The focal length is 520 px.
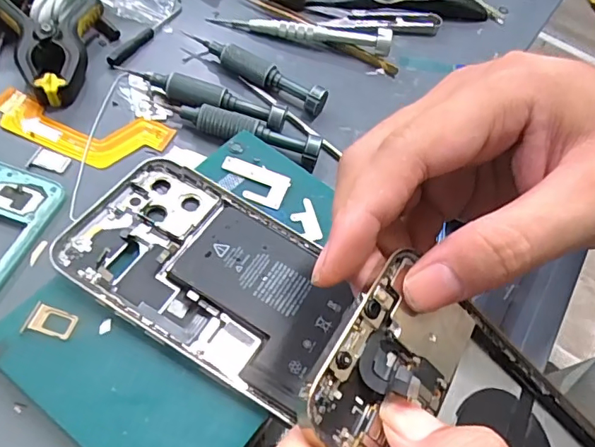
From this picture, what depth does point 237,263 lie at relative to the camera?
0.765ft

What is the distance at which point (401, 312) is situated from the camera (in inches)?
7.01

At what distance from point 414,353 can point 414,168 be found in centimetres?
6.1

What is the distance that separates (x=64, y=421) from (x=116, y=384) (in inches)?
0.86

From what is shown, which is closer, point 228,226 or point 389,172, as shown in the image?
point 389,172

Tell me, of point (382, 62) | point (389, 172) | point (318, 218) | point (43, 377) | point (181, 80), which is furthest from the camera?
point (382, 62)

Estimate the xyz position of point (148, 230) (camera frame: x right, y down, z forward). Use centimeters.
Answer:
(-6.9, 0.3, 23.9)

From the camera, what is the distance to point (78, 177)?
0.899 feet

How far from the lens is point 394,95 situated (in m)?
0.36

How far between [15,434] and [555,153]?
22.4 cm

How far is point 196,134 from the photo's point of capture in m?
0.30

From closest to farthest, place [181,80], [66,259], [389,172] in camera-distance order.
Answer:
[389,172] < [66,259] < [181,80]

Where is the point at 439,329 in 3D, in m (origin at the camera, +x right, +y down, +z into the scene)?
(0.050, 0.037, 0.180)

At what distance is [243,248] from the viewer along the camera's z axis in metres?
0.24

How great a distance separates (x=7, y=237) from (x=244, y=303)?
0.12 meters

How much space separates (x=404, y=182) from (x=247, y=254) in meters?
0.09

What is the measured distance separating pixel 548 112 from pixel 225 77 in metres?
0.22

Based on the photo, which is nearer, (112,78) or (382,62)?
(112,78)

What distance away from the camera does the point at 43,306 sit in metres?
0.21

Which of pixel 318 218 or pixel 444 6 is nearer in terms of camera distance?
pixel 318 218

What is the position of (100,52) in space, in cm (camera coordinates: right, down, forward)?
(-12.7, -11.0, 33.4)

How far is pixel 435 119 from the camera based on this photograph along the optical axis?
0.565ft

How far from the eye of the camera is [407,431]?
0.487 feet
